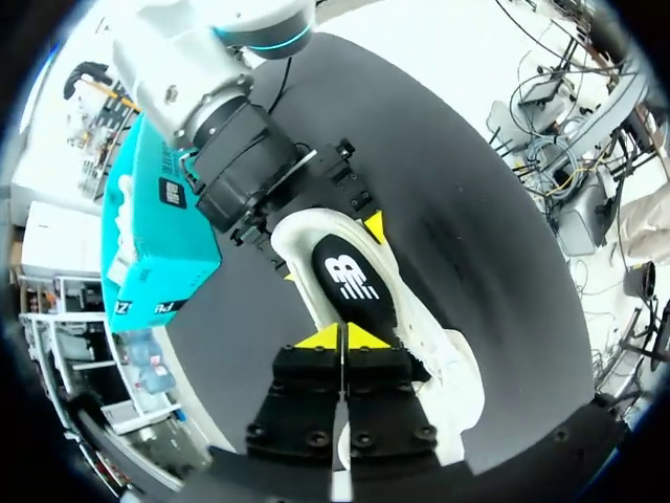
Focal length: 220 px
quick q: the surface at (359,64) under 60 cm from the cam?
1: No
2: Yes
2

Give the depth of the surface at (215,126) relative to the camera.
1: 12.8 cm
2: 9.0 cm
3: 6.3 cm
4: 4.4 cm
1

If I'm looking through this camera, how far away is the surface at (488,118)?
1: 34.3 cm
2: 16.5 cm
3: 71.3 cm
3

